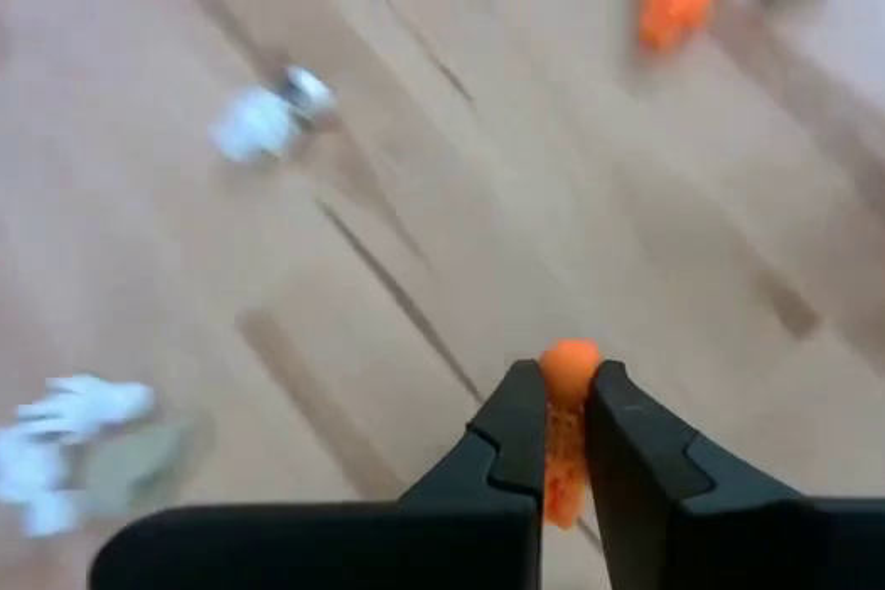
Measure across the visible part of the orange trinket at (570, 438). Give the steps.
True span ≈ 3.6 cm
Opposite edges: (570, 339), (570, 526)
Span in pixels = 526 − 339 = 187 px
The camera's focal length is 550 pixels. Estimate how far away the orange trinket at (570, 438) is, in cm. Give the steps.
Distance from the camera = focal length × true span ÷ span in pixels = 550 × 3.6 ÷ 187 = 10.6 cm
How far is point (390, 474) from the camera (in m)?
0.156
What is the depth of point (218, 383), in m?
0.165
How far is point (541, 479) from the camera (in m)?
0.064
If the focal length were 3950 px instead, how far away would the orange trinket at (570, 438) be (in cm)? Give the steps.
Distance from the camera = focal length × true span ÷ span in pixels = 3950 × 3.6 ÷ 187 = 76.0 cm
